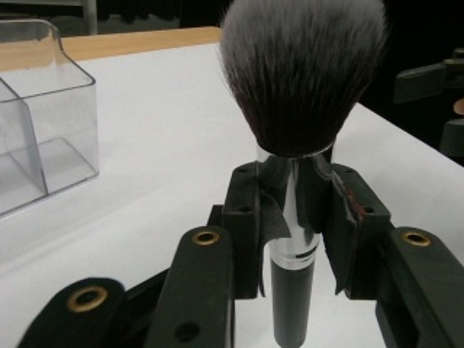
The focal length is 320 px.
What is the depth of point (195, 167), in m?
0.301
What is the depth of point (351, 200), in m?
0.079
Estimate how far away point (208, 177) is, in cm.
29.6
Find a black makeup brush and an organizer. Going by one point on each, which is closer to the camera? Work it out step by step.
Black makeup brush: at (302, 45), depth ≈ 6.6 cm
Organizer: at (25, 97), depth ≈ 17.4 cm
Depths: 6.6 < 17.4
Closer: black makeup brush
